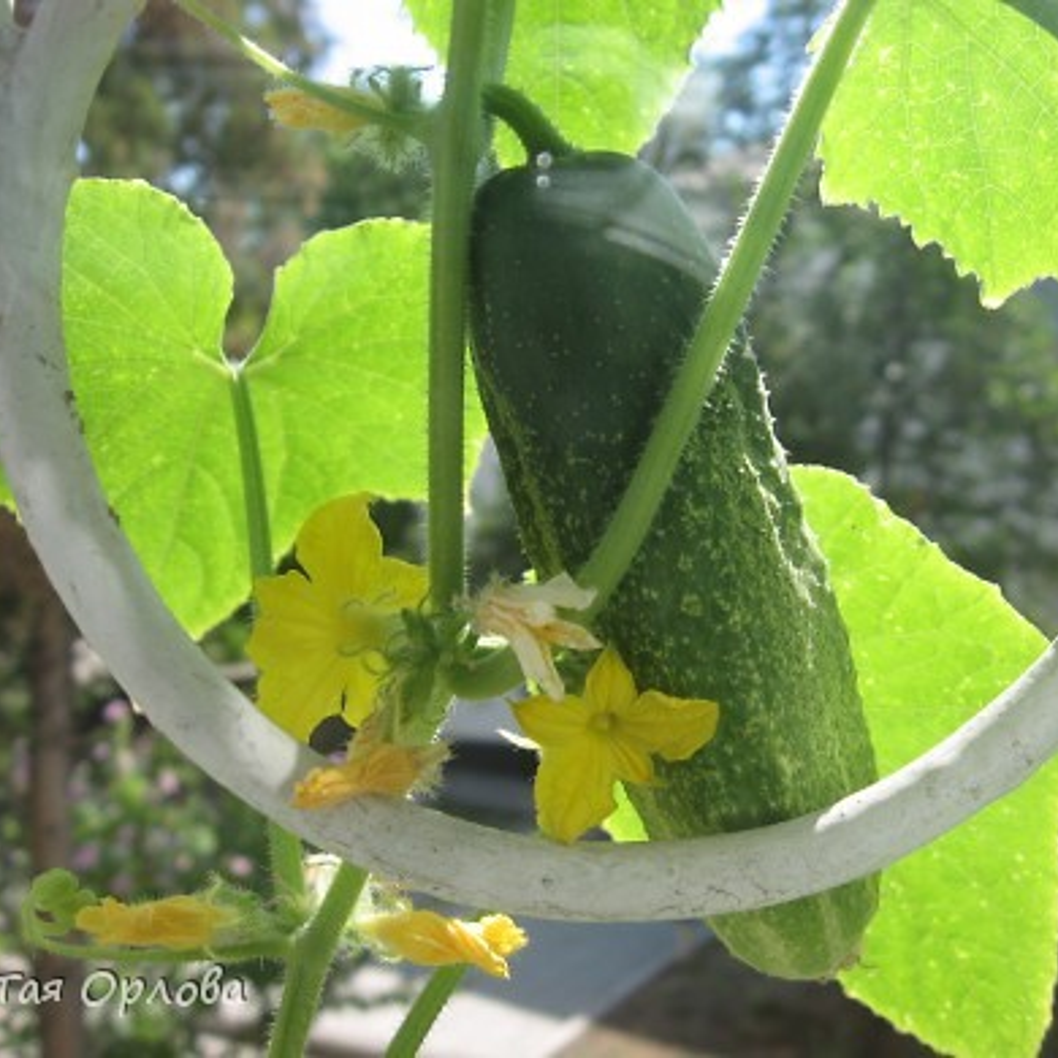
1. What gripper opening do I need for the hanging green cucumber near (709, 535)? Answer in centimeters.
about 4.1 centimeters
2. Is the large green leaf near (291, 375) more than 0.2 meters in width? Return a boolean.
false
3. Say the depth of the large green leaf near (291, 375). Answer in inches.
about 21.7 inches
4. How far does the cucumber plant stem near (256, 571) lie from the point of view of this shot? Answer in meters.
about 0.464 meters
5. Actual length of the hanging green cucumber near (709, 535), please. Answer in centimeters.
about 13.4 centimeters
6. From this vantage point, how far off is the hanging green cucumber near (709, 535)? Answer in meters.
about 0.402 meters
